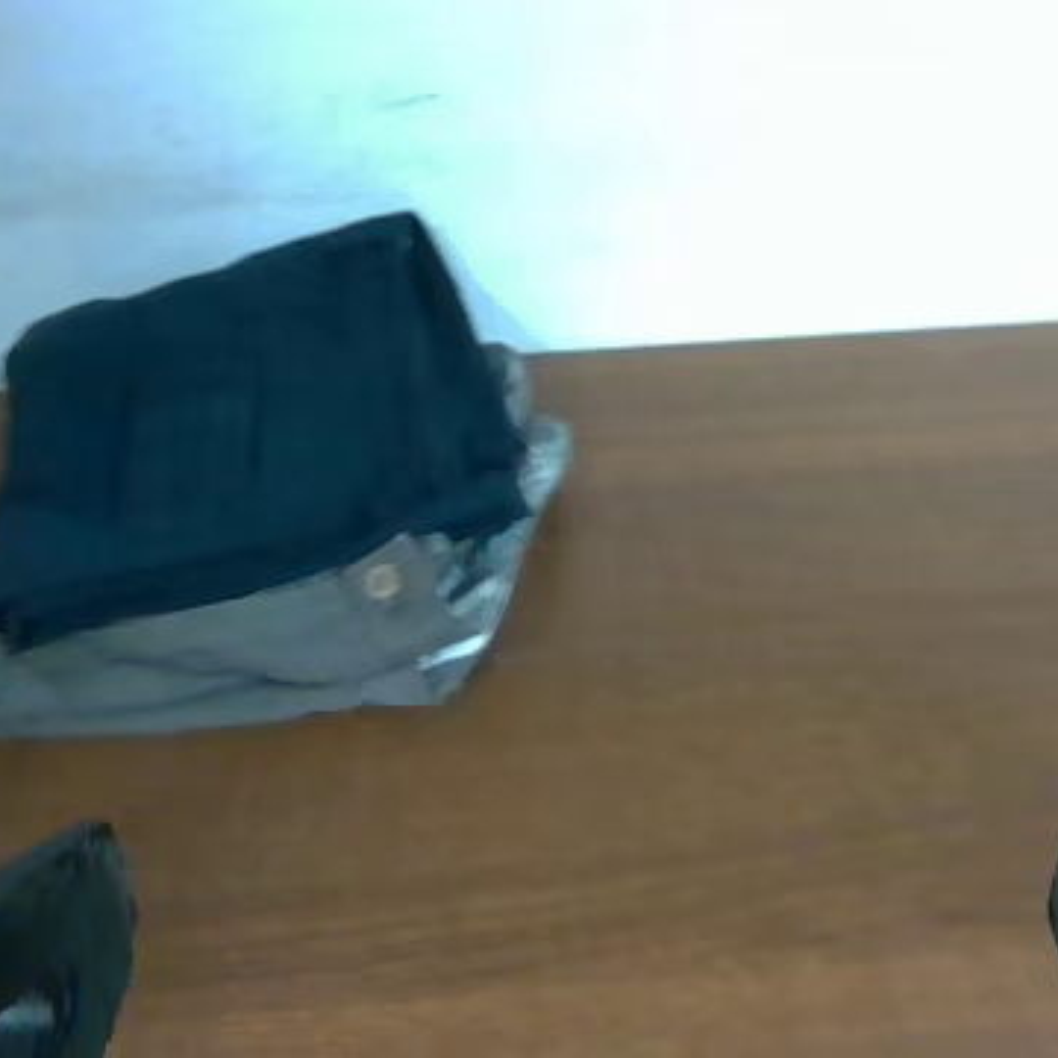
Would the navy garment make it through a 10 centimeters-wide passage? Format: JSON
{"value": false}
Tell me the distance between the small metal button @ (383, 577) and the navy garment @ (260, 424). In cm, please. Format: JSON
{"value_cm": 12.6}
How far does the small metal button lie from the point of view of this shot in cm? Format: JSON
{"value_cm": 40.9}
